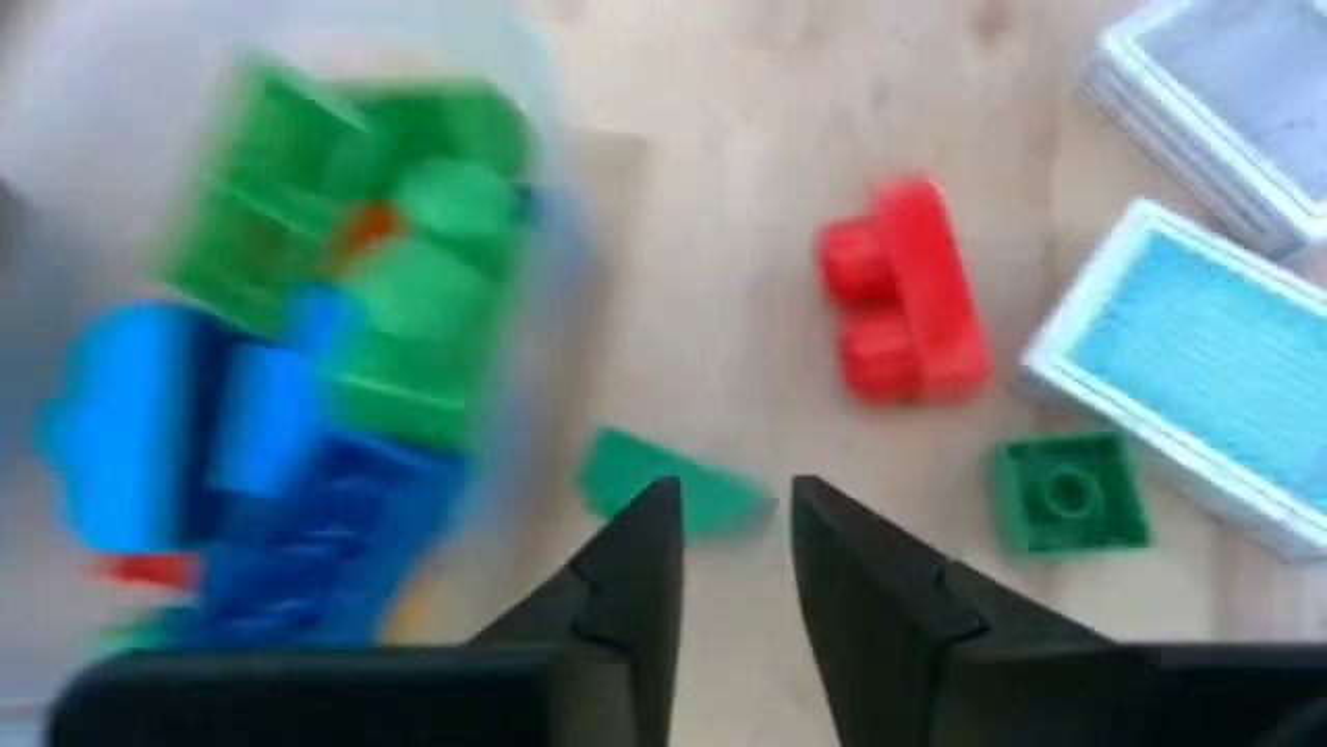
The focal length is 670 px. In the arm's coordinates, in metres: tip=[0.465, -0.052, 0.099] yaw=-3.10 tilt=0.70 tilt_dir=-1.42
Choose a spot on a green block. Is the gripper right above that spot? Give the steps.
Green block: pixel (712, 499)
Going straight down, the gripper lands at: (734, 555)
Gap right in the image ≈ -0.006 m
Gap up in the image ≈ 0.016 m
Image right, in the arm's axes = (cos(yaw), sin(yaw)) = (cos(-3.10), sin(-3.10)) = (-0.999, -0.042)
Image up, in the arm's axes = (-sin(yaw), cos(yaw)) = (0.042, -0.999)
Move = gap right × image right + gap up × image up = -0.006 × (-0.999, -0.042) + 0.016 × (0.042, -0.999) = (0.007, -0.016) m
Goal = tip + move = (0.465, -0.052) + (0.007, -0.016) = (0.472, -0.068) m
Length of the move = √(0.007² + (-0.016)²) = 0.017 m
Lined up (within 0.02 m)? 0.017 < 0.02, so yes
